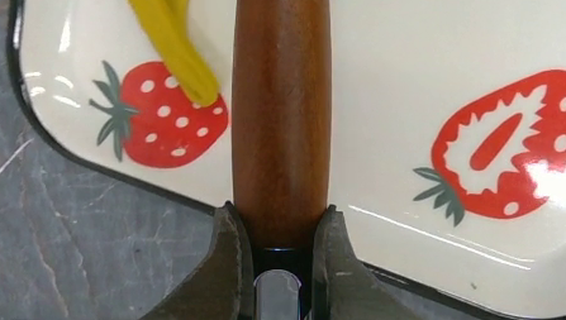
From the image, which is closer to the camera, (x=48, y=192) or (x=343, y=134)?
(x=343, y=134)

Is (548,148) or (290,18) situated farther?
(548,148)

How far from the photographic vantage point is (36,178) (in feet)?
0.896

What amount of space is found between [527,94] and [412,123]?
0.136 ft

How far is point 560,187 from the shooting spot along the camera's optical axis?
0.196 metres

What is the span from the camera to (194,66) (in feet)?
0.699

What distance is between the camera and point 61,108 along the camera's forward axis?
0.242 m

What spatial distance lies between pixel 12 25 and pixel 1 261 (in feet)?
0.436

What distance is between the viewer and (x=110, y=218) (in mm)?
265

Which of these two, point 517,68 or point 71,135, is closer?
point 517,68

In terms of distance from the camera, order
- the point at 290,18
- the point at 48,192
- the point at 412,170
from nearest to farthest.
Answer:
the point at 290,18
the point at 412,170
the point at 48,192

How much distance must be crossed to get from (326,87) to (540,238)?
12.3 centimetres

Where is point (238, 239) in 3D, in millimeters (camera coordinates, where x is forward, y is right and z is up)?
(117, -9, -17)

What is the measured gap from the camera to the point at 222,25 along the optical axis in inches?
8.55

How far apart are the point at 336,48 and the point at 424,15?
3.4 centimetres

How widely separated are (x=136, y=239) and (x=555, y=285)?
18.4 cm

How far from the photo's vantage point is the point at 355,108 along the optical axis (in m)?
0.211

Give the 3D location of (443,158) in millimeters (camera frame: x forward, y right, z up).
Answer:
(206, 61, 1)

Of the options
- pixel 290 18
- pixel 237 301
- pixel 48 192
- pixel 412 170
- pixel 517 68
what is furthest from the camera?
pixel 48 192

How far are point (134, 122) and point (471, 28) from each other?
0.472 ft

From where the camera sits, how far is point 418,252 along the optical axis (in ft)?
0.714

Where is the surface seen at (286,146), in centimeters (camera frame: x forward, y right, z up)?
(12.6, 0.1, 0.3)

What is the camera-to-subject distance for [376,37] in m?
0.201
